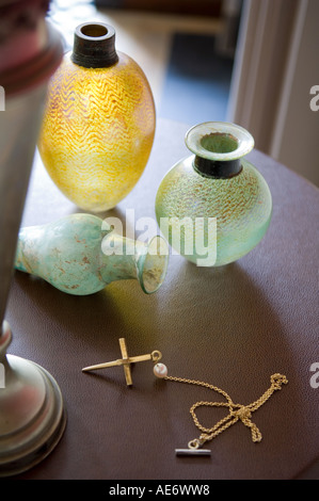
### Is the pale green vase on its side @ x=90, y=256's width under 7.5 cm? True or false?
true

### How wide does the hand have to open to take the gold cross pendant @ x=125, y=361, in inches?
about 1.3 in

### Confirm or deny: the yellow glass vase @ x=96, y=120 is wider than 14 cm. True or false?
false

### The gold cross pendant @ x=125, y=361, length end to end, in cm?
about 5.4 cm

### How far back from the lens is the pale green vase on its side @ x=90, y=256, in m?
about 0.677 m

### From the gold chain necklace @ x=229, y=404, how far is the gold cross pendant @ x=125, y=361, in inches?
about 3.0 in

